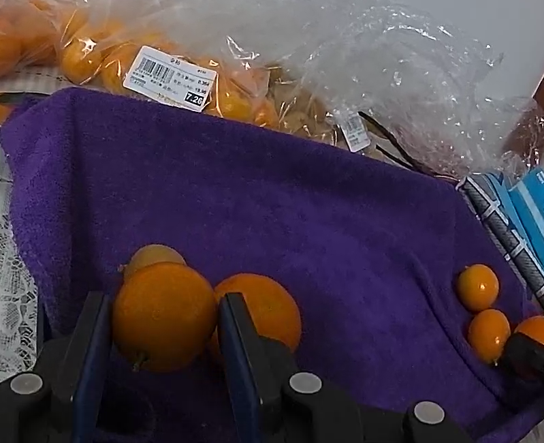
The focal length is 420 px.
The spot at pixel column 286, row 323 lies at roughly 155mm from the camera.
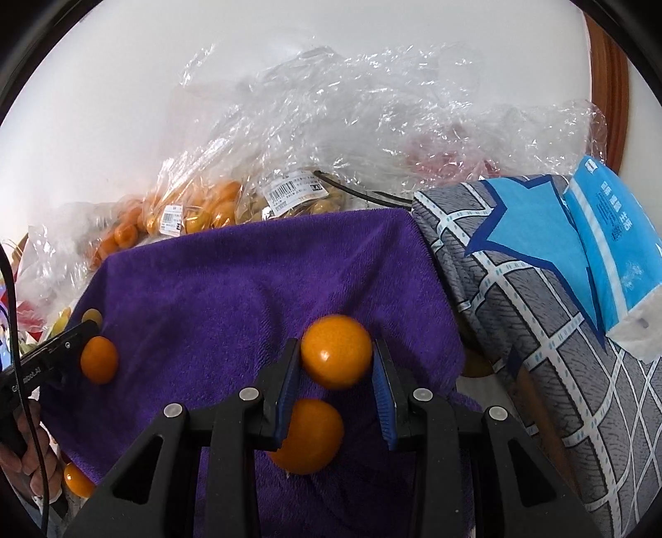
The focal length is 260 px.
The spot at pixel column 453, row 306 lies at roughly 143mm from the camera.
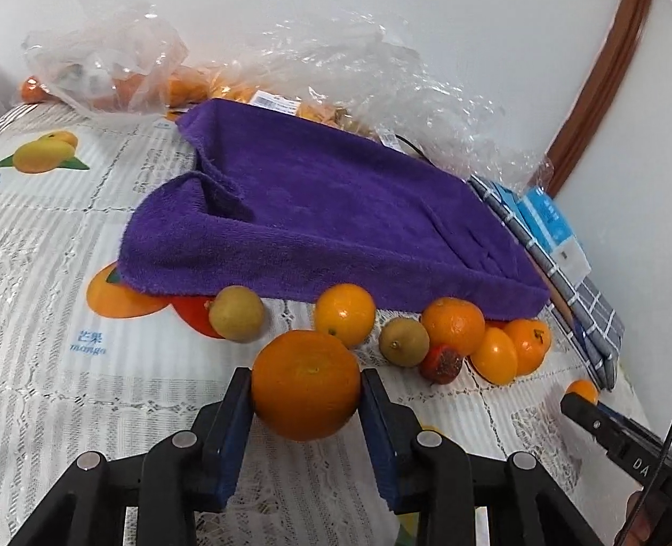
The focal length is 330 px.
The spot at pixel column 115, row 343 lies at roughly 114mm from the camera.
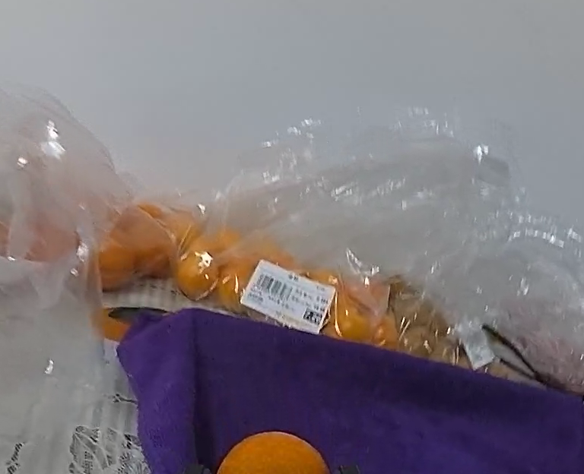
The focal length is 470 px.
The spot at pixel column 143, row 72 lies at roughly 344mm from the camera.
